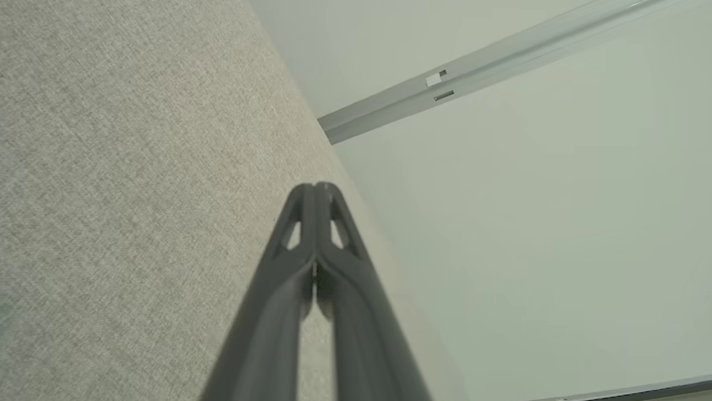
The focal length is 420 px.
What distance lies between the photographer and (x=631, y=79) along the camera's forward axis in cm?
69.7

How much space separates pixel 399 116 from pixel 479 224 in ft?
0.976

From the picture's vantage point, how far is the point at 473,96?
0.734m

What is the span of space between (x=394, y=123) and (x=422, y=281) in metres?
0.406

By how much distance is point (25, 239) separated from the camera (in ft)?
0.434

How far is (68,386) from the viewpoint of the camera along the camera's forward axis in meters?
0.136

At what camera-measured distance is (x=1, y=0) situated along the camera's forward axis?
0.141 m

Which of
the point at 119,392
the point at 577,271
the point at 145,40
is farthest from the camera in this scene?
the point at 577,271

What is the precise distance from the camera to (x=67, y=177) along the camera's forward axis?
0.496 ft

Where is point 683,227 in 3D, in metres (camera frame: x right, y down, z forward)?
(0.627, 0.049, 0.855)

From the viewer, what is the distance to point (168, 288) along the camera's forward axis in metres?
0.184

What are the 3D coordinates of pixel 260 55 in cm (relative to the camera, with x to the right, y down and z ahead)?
(-8.1, -12.7, 34.2)

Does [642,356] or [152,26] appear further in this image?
[642,356]

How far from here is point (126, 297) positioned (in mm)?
164

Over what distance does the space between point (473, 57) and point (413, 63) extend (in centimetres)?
9.7

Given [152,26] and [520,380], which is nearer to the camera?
[152,26]

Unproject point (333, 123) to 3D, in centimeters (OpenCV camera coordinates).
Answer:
(-4.0, -14.8, 77.9)

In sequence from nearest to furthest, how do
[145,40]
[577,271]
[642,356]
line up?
1. [145,40]
2. [577,271]
3. [642,356]

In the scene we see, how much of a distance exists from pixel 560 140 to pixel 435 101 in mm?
232

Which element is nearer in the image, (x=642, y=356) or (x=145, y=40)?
(x=145, y=40)

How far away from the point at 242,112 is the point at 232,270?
11.7cm

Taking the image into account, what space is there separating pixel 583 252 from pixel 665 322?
291mm

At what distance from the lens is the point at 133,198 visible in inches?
7.00
